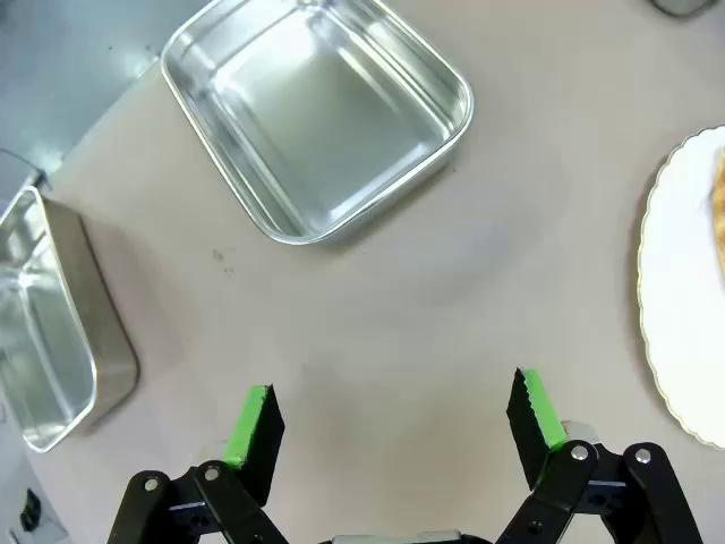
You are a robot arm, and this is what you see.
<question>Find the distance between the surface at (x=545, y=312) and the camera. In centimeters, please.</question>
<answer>Maybe 22.3 cm.</answer>
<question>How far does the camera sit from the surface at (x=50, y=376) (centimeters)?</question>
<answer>Its depth is about 27.9 cm.</answer>
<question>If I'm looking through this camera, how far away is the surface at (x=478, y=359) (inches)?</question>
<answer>9.0 in.</answer>
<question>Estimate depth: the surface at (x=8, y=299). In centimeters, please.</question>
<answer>Around 27.7 cm.</answer>
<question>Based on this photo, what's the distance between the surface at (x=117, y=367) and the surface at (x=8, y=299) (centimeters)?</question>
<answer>Just about 17.0 cm.</answer>
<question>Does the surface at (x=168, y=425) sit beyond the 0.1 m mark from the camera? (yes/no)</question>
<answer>yes</answer>
